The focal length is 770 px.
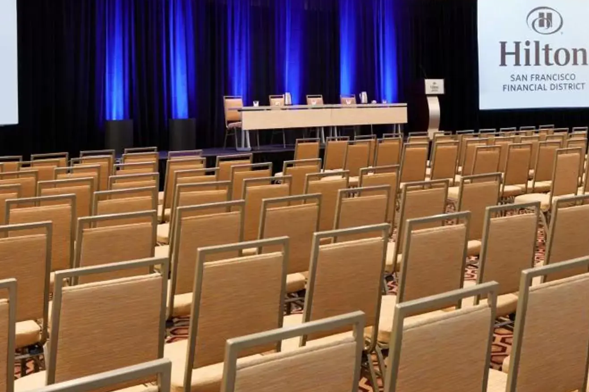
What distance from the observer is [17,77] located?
11734mm

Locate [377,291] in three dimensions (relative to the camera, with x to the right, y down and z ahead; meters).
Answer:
(0.38, 0.42, 3.48)

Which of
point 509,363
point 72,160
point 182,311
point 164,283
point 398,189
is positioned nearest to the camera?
point 509,363

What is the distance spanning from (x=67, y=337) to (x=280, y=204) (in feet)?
6.72

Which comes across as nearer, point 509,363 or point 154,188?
point 509,363

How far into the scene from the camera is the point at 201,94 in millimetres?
15439

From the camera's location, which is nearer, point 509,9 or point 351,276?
point 351,276

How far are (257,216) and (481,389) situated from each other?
9.85ft

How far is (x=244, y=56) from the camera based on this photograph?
15920 millimetres

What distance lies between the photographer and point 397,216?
18.6ft

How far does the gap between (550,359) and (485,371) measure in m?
0.29

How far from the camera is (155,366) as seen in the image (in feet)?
5.71

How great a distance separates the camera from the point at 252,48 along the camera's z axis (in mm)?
15989

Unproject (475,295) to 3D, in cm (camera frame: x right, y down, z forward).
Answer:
(55, 30, 234)

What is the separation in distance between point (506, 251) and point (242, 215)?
1.49 metres

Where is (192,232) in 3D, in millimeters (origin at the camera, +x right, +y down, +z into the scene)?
(-528, 183, 4286)

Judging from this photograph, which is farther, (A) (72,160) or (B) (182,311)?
(A) (72,160)

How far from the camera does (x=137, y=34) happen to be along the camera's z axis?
1454 cm

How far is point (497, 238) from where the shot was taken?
3.68 m

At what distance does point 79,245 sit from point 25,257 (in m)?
0.31

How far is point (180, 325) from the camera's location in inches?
207

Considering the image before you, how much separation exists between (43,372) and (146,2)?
39.9ft

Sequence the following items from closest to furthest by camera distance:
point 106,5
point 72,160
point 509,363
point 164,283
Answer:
point 509,363 < point 164,283 < point 72,160 < point 106,5
